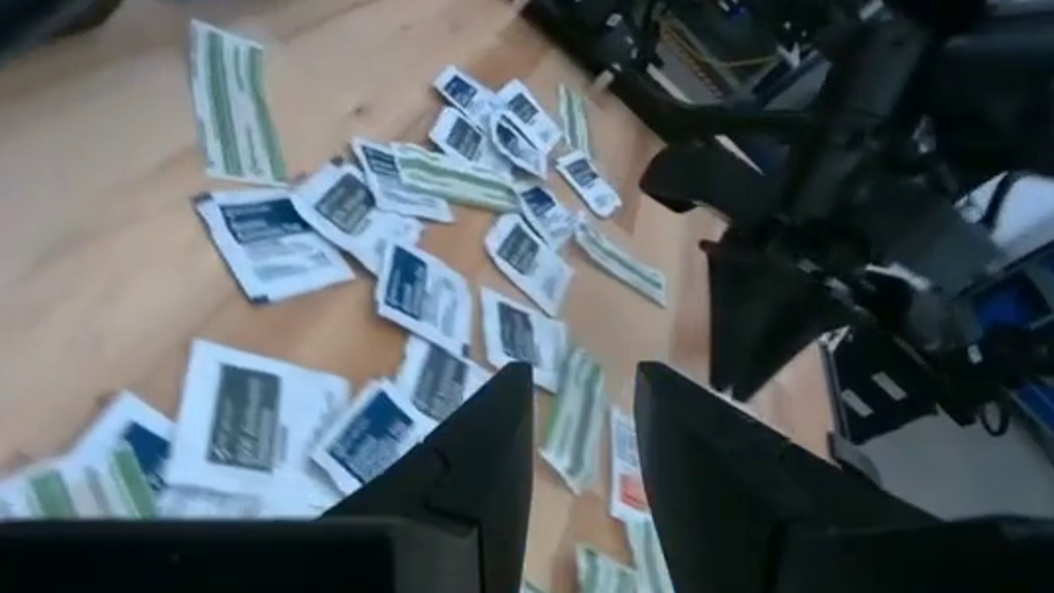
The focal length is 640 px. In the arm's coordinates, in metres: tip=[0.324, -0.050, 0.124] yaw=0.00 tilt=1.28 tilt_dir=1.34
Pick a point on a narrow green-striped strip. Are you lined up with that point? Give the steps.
Narrow green-striped strip: pixel (50, 491)
Spot straight below the gripper: below the image
Error right in the image: about -0.072 m
Error up in the image: about 0.017 m
Image right, in the arm's axes = (cos(yaw), sin(yaw)) = (cos(0.00), sin(0.00)) = (1.000, 0.000)
Image up, in the arm's axes = (-sin(yaw), cos(yaw)) = (0.000, 1.000)
Move = error right * image right + error up * image up = -0.072 * (1.000, 0.000) + 0.017 * (0.000, 1.000) = (-0.072, 0.017) m
Goal = tip + move = (0.324, -0.050) + (-0.072, 0.017) = (0.252, -0.033) m
Distance to move = sqrt((-0.072)^2 + 0.017^2) = 0.074 m
Lined up (within 0.02 m)? 0.074 >= 0.02, so no
